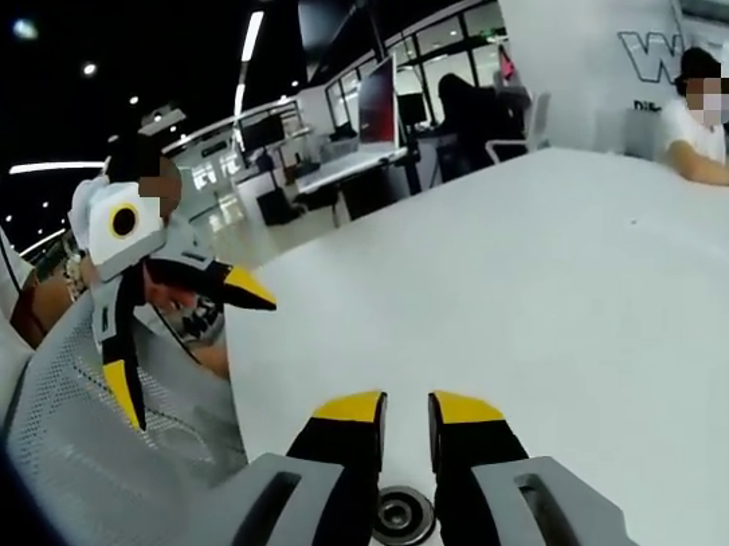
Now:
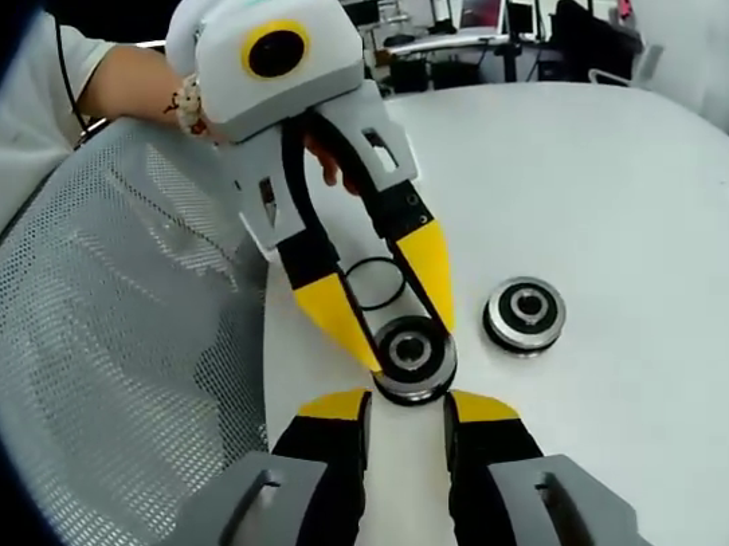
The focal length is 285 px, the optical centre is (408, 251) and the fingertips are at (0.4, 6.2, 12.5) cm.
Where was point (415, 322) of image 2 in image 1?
[392, 491]
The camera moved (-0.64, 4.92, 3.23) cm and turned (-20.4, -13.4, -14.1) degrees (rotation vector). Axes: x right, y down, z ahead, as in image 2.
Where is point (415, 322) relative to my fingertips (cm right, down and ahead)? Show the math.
Match in image 1: (392, 491)
Lens distortion: too large to triangulate
Depth: about 13.6 cm
Right of the camera = (x - centre x) * depth / focal length = (415 - 408) * 13.6 / 285 = 0.3 cm
Down from the camera = (y - centre y) * depth / focal length = (322 - 251) * 13.6 / 285 = 3.4 cm
Offset = (right, down, depth) - fingertips = (0.3, 3.4, 13.6) - (0.4, 6.2, 12.5) = (-0.1, -2.8, 1.1) cm
Would closing now pinch that exact spot? no
